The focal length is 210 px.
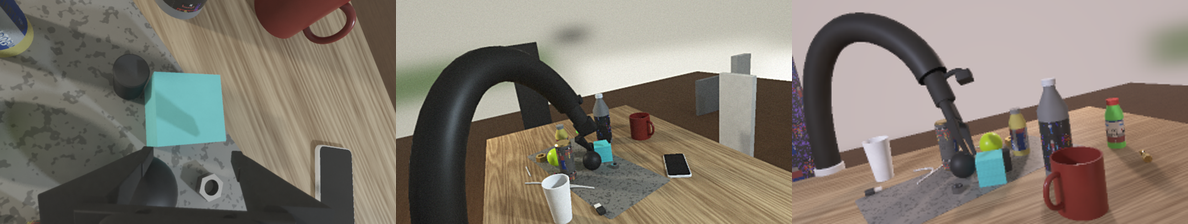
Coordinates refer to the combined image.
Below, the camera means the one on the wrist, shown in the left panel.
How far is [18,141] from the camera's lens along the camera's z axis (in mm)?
182

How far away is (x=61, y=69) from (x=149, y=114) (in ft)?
0.31

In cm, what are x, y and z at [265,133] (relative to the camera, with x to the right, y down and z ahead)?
(9.0, 2.8, 28.0)

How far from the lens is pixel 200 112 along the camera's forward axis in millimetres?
183

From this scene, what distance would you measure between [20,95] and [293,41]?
0.35m

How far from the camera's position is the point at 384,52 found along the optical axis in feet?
6.20

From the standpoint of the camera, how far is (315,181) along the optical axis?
29.7cm

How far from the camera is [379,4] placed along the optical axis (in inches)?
77.80

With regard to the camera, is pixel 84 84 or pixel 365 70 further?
pixel 365 70

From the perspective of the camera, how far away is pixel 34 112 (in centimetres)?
19.0

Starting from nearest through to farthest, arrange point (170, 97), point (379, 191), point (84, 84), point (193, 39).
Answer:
point (170, 97) < point (84, 84) < point (193, 39) < point (379, 191)

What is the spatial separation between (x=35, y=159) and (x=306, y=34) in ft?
1.18

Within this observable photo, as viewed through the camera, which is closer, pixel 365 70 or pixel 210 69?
pixel 210 69

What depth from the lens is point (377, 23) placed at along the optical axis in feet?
6.30

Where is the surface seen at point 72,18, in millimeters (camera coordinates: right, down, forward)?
(-127, -95, 213)

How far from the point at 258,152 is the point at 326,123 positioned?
13.7 cm

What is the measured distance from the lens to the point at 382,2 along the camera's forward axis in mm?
2002

